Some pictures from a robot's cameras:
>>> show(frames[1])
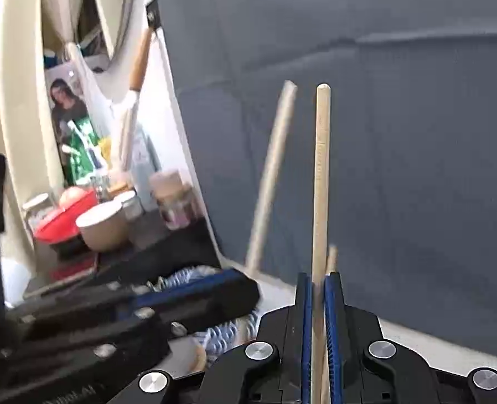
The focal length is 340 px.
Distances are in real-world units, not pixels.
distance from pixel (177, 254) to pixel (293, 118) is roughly 36.4 cm
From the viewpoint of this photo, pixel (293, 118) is 34.5 cm away.
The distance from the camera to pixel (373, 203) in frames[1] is 30.6 cm.
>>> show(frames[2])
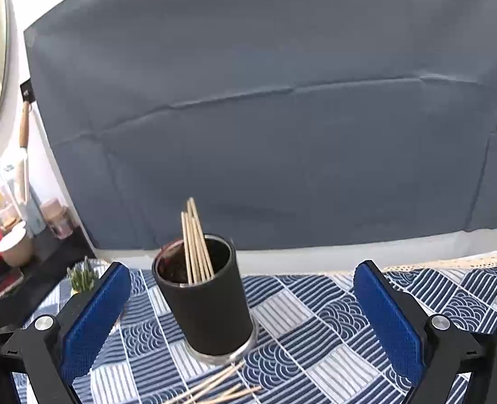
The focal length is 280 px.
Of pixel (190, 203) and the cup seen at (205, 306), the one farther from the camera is pixel (190, 203).
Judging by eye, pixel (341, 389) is 27.8 cm from the camera.
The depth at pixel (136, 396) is 30.0 cm.
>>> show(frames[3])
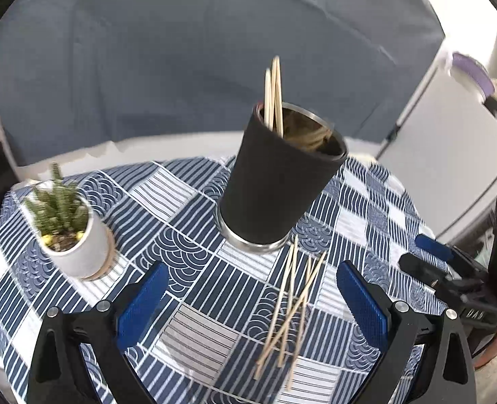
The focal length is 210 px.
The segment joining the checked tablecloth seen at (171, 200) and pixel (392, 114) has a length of 75.6 cm.
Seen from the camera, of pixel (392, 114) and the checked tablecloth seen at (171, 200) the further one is pixel (392, 114).
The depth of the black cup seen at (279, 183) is 18.5 cm.
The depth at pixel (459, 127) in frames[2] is 35.1 cm.
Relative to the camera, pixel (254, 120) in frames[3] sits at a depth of 17.1 cm.
